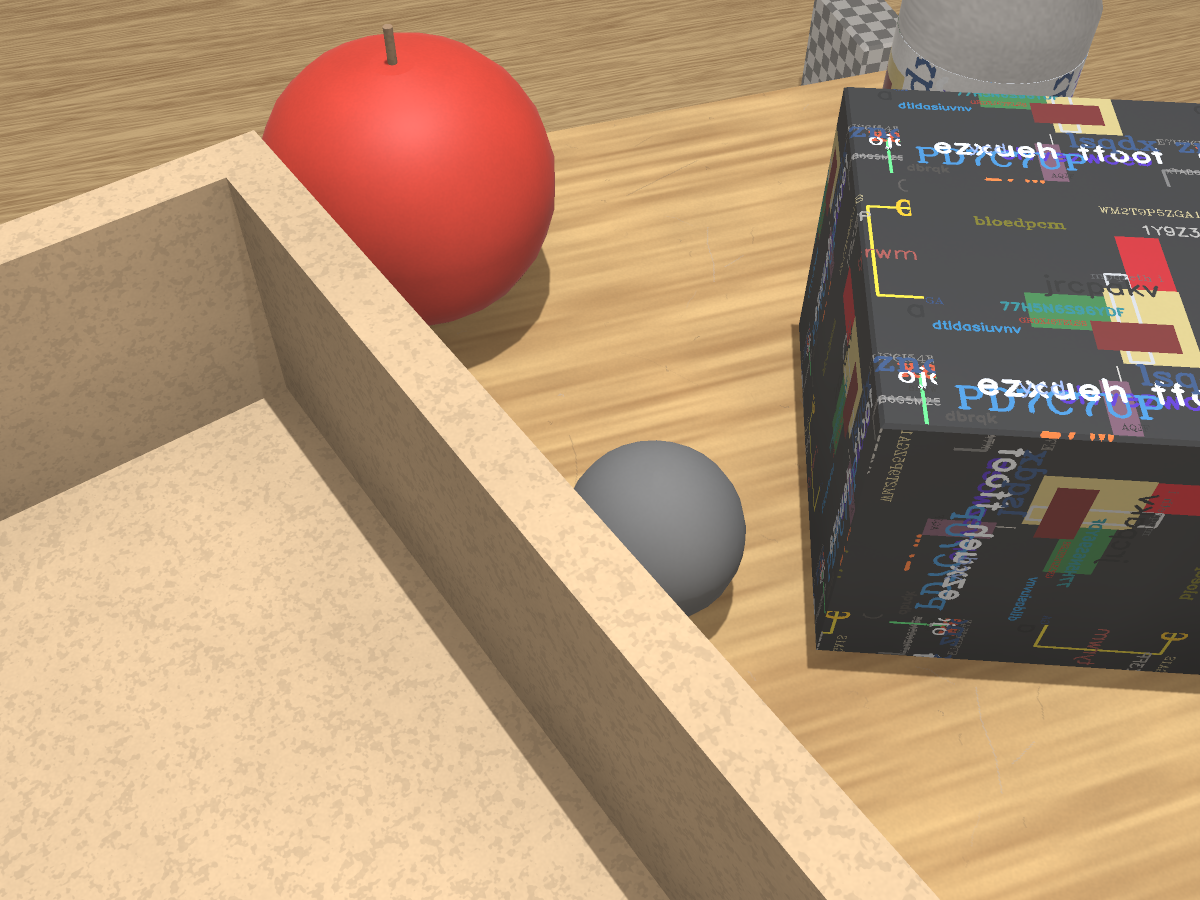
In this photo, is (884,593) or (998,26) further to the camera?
(998,26)

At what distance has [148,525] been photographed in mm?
301

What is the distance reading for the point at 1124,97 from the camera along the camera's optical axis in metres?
1.807

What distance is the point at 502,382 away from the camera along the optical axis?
0.338 metres

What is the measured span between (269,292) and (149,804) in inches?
4.82

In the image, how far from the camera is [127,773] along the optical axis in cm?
25.8

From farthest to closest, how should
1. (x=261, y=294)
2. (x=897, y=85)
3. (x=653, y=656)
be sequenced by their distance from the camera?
(x=897, y=85) → (x=261, y=294) → (x=653, y=656)

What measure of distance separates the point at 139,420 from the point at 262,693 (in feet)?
0.277

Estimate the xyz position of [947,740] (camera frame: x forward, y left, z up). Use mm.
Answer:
(268, -79, -66)

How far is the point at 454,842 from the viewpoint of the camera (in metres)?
0.249

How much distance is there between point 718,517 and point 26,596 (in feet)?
0.552

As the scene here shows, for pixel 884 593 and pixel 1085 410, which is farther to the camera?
pixel 884 593

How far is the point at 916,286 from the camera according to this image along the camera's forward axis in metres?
0.244

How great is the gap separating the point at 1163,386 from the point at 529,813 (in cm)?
15.4

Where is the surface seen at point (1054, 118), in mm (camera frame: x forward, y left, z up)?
(282, -108, 79)

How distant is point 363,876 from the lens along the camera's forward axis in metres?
0.244

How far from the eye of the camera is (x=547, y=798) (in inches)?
10.06
